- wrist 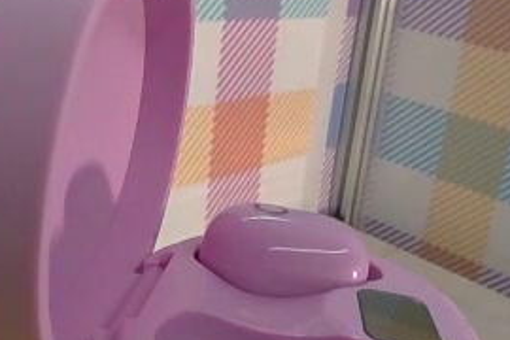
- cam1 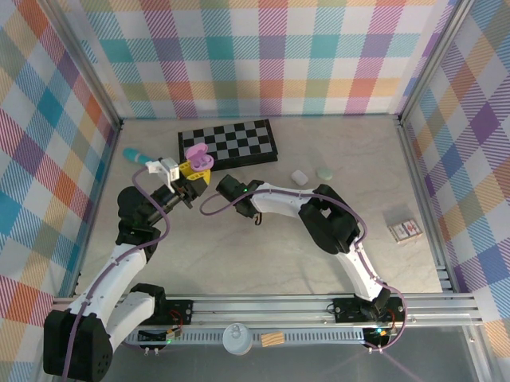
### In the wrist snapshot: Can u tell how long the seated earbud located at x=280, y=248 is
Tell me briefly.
Best guess, 2.1 cm.

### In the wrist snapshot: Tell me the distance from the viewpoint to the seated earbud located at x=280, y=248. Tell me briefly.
Estimated at 8.7 cm.

